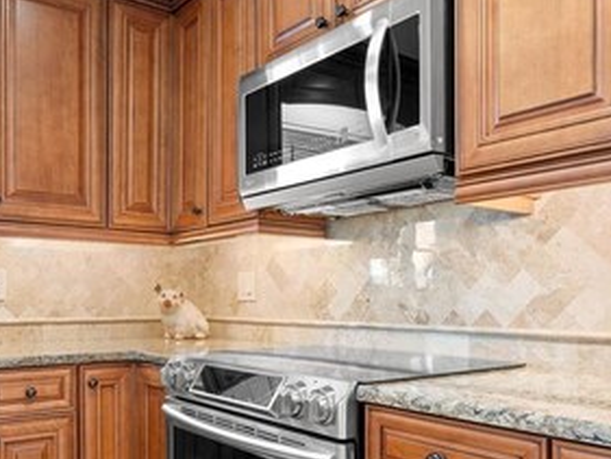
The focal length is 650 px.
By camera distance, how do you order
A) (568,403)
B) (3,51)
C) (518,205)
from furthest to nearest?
(3,51), (518,205), (568,403)

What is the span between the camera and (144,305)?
295cm

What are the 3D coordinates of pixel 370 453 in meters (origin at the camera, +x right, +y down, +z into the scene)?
(0.14, 0.49, 1.39)

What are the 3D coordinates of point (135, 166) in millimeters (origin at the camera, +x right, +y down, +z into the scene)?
(-718, -258, 2670)

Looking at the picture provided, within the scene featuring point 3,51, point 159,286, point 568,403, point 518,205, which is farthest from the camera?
point 159,286

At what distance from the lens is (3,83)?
2325 mm

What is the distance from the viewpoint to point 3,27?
2.35 metres

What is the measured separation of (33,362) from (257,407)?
89 centimetres

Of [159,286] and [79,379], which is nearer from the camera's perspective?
[79,379]

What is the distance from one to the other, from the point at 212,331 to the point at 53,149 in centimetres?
104

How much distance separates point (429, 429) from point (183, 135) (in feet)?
5.90

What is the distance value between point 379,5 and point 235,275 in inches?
54.0

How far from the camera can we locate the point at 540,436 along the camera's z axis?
1.14 m

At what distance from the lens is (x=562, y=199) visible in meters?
1.81

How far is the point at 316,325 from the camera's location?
2423 millimetres

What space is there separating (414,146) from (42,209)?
1453 millimetres

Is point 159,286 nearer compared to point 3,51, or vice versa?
point 3,51

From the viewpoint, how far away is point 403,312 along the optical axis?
2150mm

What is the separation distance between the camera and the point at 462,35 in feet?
5.48

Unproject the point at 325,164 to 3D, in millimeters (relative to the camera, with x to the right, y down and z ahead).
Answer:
(45, -180, 1889)

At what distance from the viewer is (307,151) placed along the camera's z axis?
196cm

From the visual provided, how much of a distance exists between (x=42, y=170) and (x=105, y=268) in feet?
1.96

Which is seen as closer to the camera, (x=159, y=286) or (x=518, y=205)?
(x=518, y=205)
